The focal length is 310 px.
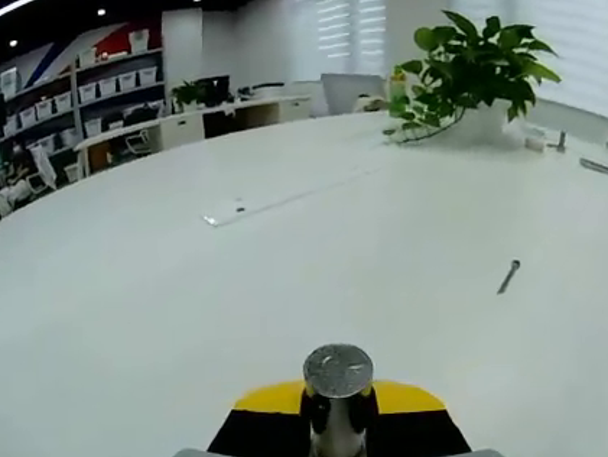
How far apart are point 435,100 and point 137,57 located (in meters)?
4.79

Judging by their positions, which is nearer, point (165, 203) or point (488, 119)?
point (165, 203)

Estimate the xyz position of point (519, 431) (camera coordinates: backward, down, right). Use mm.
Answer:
(-93, 96, 100)

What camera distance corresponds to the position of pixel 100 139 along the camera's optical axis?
2.21 m

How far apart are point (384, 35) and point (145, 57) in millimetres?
3555

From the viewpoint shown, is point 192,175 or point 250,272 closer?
point 250,272

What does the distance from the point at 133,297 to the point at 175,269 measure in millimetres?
46

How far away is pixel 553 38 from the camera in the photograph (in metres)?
1.26

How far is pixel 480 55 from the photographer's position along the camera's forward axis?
0.53m

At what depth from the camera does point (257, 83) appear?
14.331 ft

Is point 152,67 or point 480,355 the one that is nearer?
point 480,355

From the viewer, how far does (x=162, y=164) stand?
63.5cm

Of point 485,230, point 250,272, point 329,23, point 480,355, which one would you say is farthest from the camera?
point 329,23

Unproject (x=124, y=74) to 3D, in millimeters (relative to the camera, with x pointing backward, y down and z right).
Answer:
(-3598, -2343, -2743)

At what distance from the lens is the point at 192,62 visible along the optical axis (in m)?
4.20

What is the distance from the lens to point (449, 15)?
573mm

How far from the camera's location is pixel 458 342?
152 mm

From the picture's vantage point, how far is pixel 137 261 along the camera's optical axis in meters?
0.26

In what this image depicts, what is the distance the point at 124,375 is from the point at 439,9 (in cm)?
288.8

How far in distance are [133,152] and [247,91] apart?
168.3 cm

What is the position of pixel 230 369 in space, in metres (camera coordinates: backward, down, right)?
(-0.151, 0.076, -0.042)

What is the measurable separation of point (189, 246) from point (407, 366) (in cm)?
22.0

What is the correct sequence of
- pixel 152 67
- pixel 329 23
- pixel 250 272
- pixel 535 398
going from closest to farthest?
1. pixel 535 398
2. pixel 250 272
3. pixel 329 23
4. pixel 152 67
